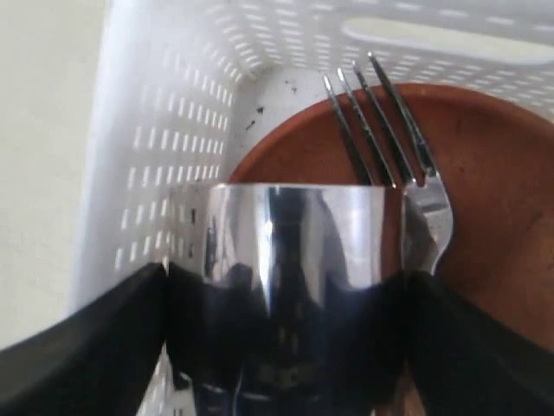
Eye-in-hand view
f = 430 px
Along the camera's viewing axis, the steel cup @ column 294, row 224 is 0.089 metres out.
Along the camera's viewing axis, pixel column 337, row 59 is 0.147 metres out.
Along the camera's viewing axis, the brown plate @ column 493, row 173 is 0.130 metres out.
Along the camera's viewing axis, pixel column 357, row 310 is 0.093 metres out.
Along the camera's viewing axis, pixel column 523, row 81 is 0.122 metres out.
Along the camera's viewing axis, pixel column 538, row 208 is 0.125 metres out.
